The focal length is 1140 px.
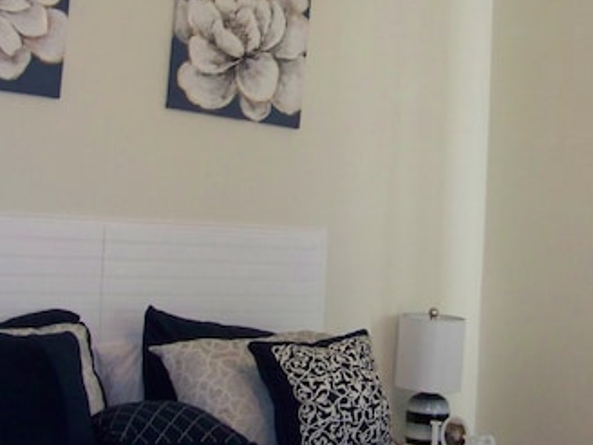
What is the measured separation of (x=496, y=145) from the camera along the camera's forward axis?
4.81 metres

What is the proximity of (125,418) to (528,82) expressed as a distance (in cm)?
240

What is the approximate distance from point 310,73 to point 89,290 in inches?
48.0

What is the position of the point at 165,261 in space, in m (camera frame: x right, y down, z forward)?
(-0.45, 0.13, 3.92)

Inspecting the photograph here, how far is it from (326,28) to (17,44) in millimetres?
1263

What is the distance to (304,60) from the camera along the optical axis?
4.28 m

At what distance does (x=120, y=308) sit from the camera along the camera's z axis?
12.5ft

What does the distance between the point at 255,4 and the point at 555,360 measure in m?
1.83

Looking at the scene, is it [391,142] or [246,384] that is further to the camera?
[391,142]

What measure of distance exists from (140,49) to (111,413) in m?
1.33

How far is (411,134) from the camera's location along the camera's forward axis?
461cm

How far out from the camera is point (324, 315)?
14.3ft

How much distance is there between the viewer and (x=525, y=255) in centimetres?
467

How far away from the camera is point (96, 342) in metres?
3.73

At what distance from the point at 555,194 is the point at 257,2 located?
56.6 inches

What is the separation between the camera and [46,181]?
367cm

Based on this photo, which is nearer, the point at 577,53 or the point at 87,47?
the point at 87,47

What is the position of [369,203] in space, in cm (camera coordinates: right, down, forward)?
(29, -8, 450)

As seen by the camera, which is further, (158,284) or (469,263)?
(469,263)

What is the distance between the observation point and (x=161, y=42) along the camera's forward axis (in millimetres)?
3928

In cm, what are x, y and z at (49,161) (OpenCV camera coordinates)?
(-80, -20, 368)
